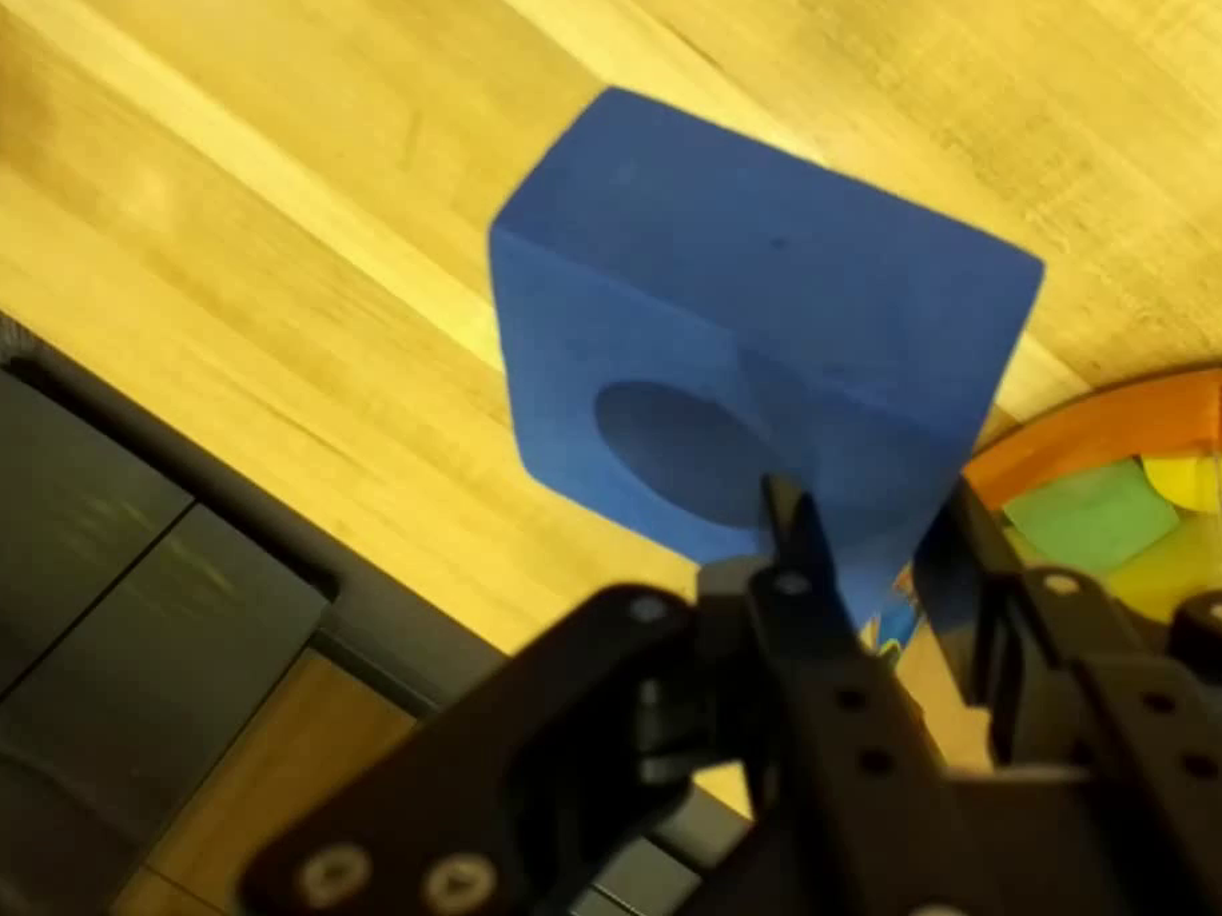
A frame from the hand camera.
Given the green block seen at column 1095, row 517 and the blue block seen at column 763, row 319, the object that is smaller in reality is the green block.
For the green block seen at column 1095, row 517 to get to the blue block seen at column 763, row 319, it must be dragged across the image to the left.
The blue block seen at column 763, row 319 is the target; the vertical direction the green block seen at column 1095, row 517 needs to travel in the image is up.
the blue block seen at column 763, row 319 is the destination; in depth from the camera, the green block seen at column 1095, row 517 goes closer
